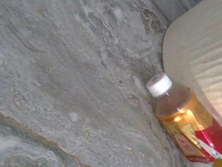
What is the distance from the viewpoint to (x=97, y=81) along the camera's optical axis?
269 mm

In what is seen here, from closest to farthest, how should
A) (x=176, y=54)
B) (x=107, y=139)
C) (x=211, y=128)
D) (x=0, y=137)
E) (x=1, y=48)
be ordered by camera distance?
(x=0, y=137)
(x=1, y=48)
(x=107, y=139)
(x=211, y=128)
(x=176, y=54)

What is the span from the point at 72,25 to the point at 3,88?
4.59 inches

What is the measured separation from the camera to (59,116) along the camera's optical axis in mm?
229

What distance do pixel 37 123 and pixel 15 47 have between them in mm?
84

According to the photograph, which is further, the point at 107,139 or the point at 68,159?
the point at 107,139

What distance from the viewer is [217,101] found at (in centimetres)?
28.9

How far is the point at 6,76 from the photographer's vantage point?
0.208 m

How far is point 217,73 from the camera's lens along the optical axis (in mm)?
272

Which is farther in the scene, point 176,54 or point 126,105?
point 176,54

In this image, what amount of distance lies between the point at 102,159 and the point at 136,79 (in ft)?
0.396

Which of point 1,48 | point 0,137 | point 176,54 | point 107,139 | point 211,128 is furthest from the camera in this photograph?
point 176,54

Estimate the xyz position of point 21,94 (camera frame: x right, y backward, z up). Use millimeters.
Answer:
(-91, -212, -11)

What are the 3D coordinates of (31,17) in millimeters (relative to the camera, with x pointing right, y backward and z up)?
(-90, -241, 75)

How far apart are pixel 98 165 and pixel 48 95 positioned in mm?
96

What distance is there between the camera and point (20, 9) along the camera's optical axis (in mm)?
236

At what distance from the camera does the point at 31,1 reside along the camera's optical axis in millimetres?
246

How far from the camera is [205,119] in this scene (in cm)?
27.6

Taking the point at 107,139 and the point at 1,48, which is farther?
the point at 107,139

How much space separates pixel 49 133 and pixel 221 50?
0.725 feet

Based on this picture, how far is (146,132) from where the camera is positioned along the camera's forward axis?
293 millimetres

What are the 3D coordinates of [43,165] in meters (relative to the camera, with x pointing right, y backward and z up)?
(-0.067, -0.206, -0.081)

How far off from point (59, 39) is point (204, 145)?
8.75 inches
